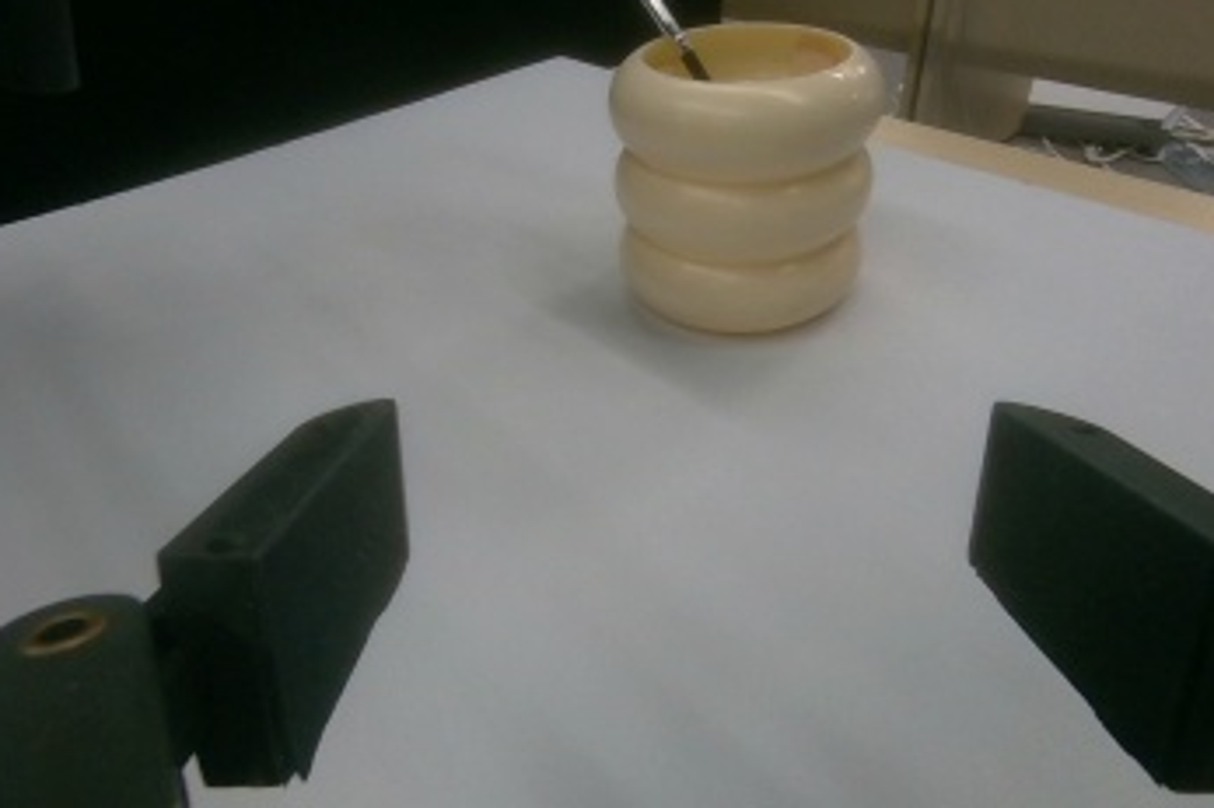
(1) What is the distance between the camera and the cream holder?
(a) 448 mm
(b) 260 mm
(c) 151 mm
(d) 771 mm
Solution: (b) 260 mm
(2) Does the cream holder have a width larger than 40 mm?
(a) Yes
(b) No
Solution: (a) Yes
